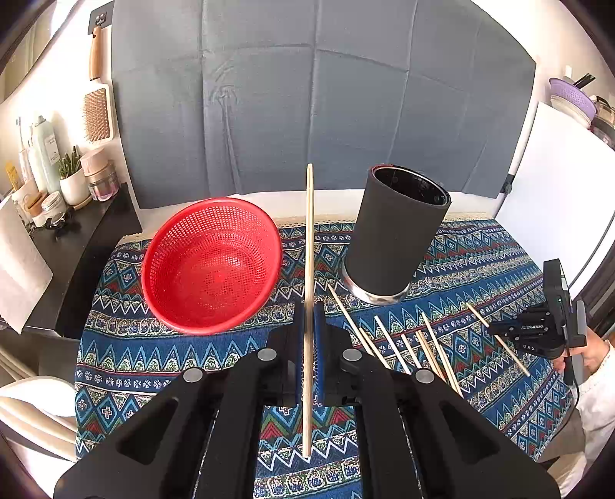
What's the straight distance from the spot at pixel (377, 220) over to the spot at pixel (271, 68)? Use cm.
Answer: About 32.8 cm
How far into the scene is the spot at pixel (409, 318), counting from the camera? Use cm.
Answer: About 30.9 cm
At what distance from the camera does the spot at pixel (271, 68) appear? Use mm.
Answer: About 327 mm
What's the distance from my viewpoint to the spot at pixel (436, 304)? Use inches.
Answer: About 12.9 in
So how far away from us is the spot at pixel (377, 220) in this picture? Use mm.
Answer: About 261 mm
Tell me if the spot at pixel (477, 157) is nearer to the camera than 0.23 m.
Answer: No
